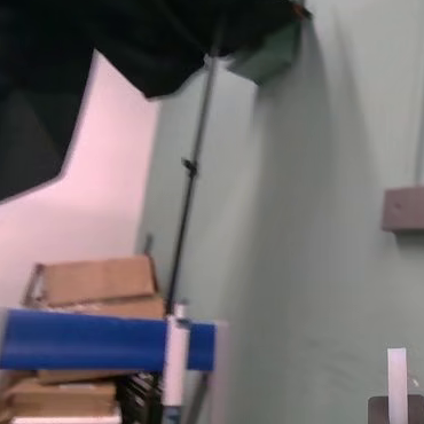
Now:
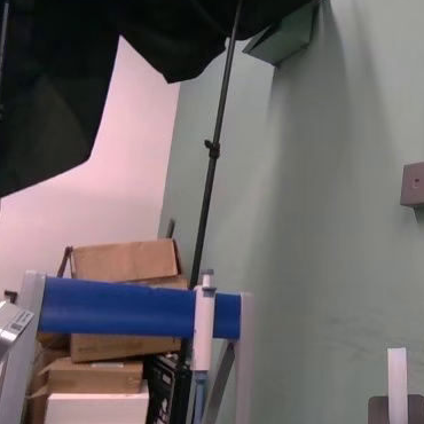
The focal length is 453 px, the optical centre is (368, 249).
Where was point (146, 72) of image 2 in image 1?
[123, 88]
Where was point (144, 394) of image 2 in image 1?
[116, 417]
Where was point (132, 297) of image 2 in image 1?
[101, 329]
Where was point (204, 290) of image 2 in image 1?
[178, 321]
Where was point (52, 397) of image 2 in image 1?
[15, 421]
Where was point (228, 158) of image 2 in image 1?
[207, 176]
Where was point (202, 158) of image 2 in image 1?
[180, 176]
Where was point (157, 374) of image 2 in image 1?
[130, 395]
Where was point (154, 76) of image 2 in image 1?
[131, 92]
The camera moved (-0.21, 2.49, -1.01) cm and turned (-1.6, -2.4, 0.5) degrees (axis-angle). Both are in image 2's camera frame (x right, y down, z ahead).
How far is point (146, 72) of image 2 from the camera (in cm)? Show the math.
Same point in image 1: (123, 88)
Lens distortion: small
Without the rotation = (123, 88) rotated by (1.6, 2.4, -0.5) degrees = (143, 79)
Parallax in y = 79 - 72 = 7 px, too small to triangulate
Depth by eye ≈ 245.6 cm
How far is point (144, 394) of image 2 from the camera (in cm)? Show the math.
Same point in image 1: (116, 417)
Lens distortion: small
Without the rotation = (116, 417) rotated by (1.6, 2.4, -0.5) degrees = (144, 401)
Parallax in y = 401 - 394 = 7 px, too small to triangulate
Depth by eye ≈ 164.5 cm
